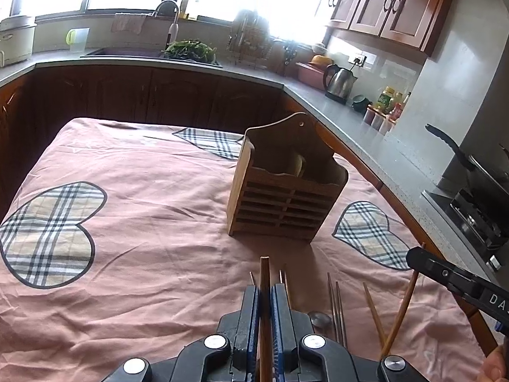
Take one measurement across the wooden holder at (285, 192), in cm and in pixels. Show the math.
True size ≈ 18.7 cm
Edge pixels: (284, 237), (293, 114)
Size in the image = √((293 − 284)² + (237 − 114)²) = 123 px
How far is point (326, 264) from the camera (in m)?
0.404
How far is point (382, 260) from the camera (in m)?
0.452
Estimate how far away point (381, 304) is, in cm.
36.4
